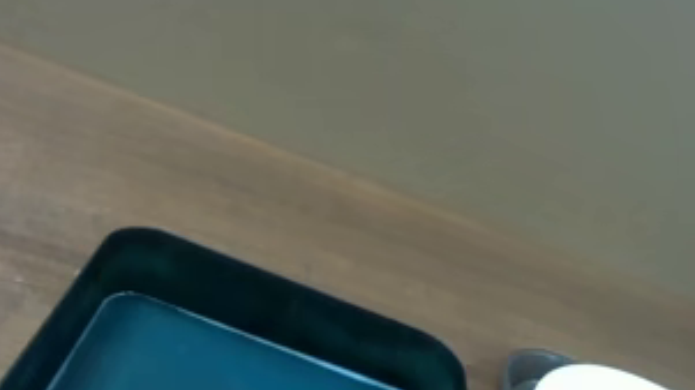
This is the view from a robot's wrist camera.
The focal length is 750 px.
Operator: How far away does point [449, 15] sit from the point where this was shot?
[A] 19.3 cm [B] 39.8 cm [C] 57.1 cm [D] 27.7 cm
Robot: C
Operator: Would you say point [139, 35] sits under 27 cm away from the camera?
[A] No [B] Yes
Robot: A
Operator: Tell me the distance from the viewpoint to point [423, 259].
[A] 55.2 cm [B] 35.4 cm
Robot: A
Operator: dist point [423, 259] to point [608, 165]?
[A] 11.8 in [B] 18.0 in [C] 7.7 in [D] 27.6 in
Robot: C
